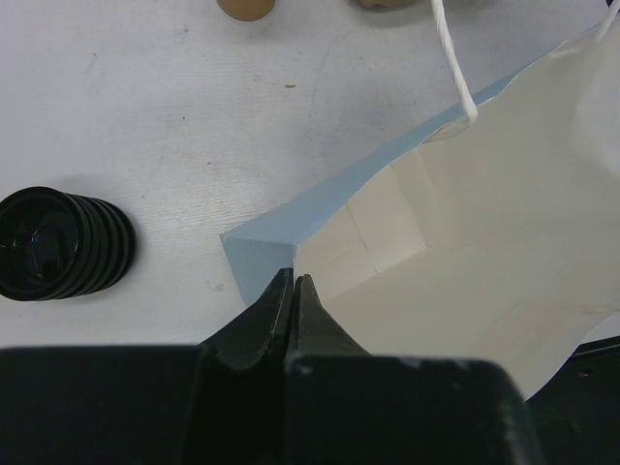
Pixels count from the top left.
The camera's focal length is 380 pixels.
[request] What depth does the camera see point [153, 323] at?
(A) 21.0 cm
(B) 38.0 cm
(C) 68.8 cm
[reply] B
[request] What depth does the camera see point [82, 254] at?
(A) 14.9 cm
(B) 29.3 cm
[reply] B
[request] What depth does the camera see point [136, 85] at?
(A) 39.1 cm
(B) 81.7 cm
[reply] A
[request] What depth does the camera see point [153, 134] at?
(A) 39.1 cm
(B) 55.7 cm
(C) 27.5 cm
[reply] A
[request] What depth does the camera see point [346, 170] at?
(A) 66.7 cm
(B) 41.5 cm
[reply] B
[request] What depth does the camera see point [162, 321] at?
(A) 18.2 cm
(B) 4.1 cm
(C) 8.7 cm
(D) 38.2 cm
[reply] D
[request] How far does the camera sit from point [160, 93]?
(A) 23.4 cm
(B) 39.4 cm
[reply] B
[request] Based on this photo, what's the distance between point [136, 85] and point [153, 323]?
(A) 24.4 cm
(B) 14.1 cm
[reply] A
